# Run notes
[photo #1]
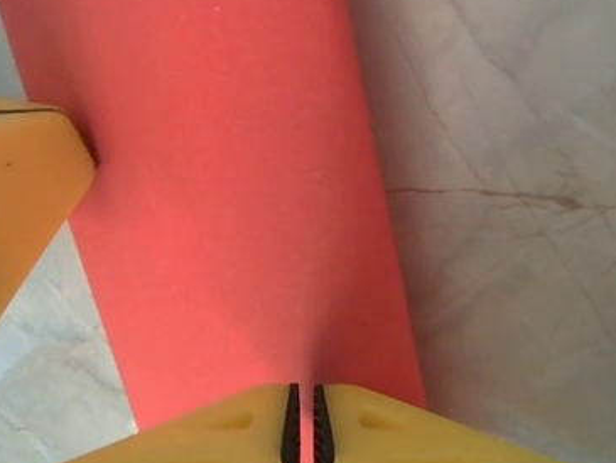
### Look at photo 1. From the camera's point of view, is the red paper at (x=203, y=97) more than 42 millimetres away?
yes

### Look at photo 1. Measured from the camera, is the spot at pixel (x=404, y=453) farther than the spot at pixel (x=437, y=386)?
no

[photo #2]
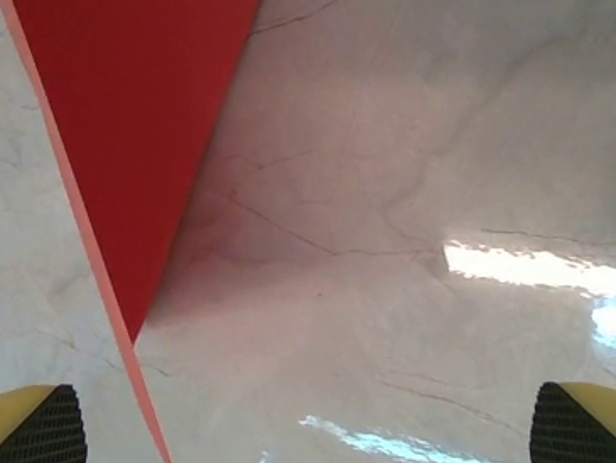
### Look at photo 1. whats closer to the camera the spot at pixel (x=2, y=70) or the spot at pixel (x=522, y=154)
the spot at pixel (x=522, y=154)

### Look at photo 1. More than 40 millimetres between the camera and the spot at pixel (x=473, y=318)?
yes

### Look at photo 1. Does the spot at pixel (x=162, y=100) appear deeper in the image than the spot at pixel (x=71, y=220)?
no

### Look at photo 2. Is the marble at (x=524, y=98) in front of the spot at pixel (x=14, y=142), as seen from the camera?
yes

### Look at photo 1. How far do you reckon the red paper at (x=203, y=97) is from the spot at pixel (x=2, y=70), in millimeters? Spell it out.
sixty-eight millimetres

